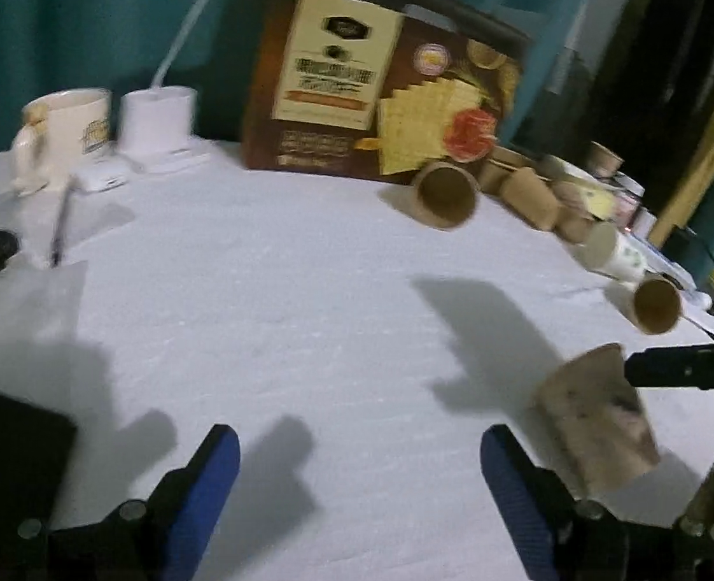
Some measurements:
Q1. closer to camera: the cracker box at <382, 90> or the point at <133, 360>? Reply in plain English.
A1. I'd say the point at <133, 360>.

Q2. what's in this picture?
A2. A robot gripper over a white-covered table with paper cups lying around, a mug, a white cylindrical item with a cable, and a dark brown food box at the back.

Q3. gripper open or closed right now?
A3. It's open.

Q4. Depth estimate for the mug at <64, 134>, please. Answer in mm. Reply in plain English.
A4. Close to 278mm.

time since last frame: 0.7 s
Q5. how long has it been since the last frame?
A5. It has been 0.7 s since the last frame.

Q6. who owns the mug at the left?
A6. I can't tell who owns it from the photo.

